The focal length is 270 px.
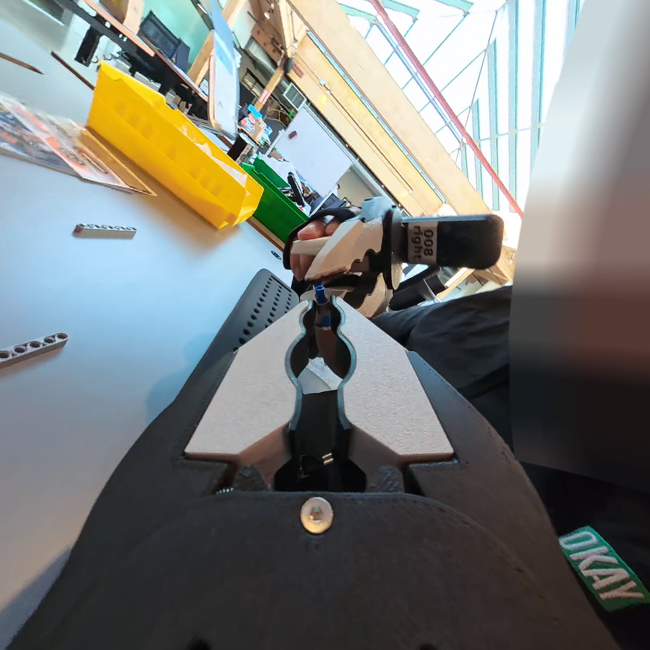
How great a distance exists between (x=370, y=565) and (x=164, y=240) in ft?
1.457

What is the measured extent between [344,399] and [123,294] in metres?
0.278

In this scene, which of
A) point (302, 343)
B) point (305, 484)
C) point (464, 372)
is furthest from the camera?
point (464, 372)

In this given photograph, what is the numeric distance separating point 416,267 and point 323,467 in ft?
9.896

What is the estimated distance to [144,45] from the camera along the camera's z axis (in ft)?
7.573

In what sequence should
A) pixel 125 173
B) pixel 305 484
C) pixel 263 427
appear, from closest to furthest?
1. pixel 263 427
2. pixel 305 484
3. pixel 125 173

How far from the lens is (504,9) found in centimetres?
454.3

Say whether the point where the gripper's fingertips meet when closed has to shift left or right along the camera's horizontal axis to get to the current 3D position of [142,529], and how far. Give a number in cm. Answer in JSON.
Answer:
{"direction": "left", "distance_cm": 3.4}

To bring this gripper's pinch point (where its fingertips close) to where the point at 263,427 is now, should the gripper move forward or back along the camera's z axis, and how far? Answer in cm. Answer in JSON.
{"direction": "back", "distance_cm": 8.3}

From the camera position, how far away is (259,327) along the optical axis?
14.11 inches

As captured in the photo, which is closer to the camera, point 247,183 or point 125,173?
point 125,173

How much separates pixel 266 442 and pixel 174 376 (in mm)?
208

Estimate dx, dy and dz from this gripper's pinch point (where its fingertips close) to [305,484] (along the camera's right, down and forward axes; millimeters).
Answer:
(-16, 151, 82)

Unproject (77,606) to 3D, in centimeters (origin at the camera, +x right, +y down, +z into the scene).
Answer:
(-3.7, 4.2, 4.1)

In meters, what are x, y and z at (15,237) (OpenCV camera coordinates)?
(-0.255, -0.072, 0.225)

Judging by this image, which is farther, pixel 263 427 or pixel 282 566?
pixel 263 427

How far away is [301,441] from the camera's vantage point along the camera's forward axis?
272 millimetres

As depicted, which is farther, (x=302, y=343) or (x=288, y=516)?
(x=302, y=343)

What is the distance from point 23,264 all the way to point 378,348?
28.5 cm

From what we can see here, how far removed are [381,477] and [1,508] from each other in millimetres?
178

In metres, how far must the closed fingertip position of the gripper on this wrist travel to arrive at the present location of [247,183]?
0.664

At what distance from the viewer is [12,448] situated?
0.455 ft

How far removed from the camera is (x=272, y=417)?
0.073 metres

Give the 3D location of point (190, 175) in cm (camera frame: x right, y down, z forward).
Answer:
(-25.3, -28.1, 51.2)

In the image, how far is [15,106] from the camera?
1.154 ft

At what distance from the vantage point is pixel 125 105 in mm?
459

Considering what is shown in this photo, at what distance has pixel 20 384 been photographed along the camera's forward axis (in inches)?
6.27
